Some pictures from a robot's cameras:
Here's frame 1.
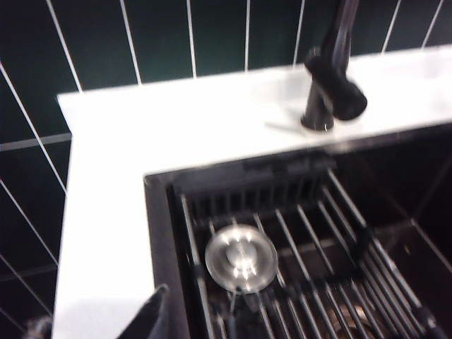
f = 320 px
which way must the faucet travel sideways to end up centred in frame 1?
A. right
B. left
B

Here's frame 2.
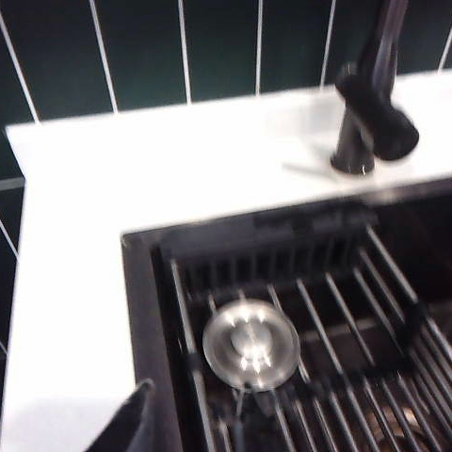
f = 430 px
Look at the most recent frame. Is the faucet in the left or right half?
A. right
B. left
A

